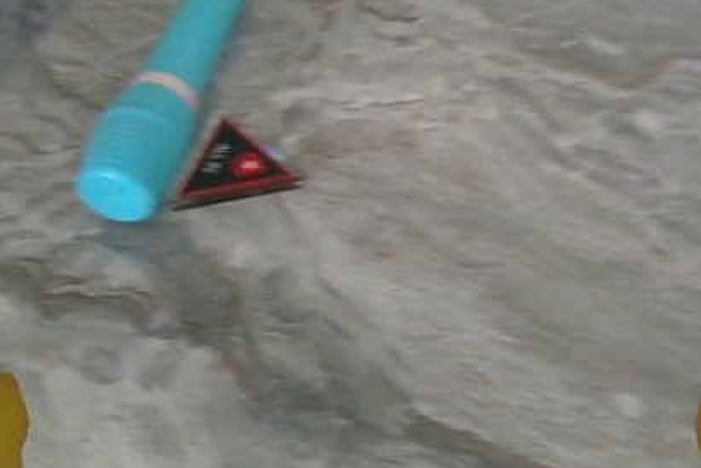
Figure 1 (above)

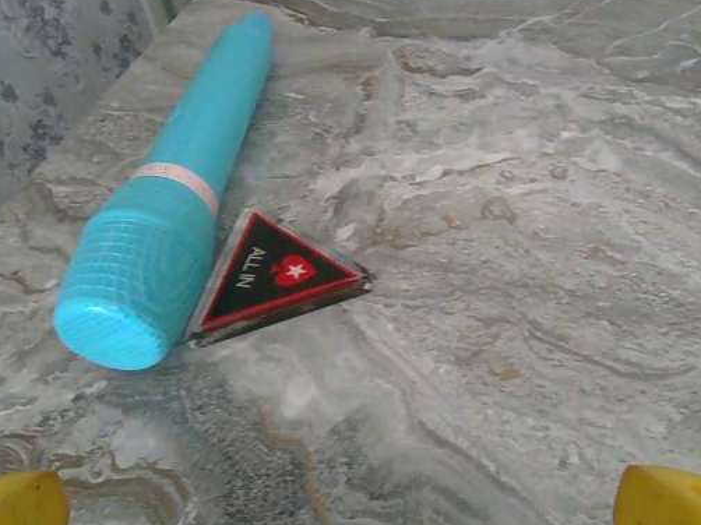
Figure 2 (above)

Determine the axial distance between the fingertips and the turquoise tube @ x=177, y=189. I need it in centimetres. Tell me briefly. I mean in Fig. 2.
12.7 centimetres along the approach axis.
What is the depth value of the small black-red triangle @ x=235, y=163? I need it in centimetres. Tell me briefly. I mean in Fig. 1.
34.2 centimetres.
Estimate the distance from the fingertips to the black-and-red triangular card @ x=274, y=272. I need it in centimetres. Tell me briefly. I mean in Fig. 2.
It measures 12.1 centimetres.
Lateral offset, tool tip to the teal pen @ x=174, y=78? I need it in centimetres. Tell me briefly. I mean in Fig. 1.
Best guess: 9.4 centimetres left.
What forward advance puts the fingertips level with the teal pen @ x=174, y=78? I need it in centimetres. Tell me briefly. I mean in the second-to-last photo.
The teal pen @ x=174, y=78 is 25.7 centimetres ahead.
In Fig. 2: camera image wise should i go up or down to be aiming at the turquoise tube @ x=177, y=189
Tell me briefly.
Shift up.
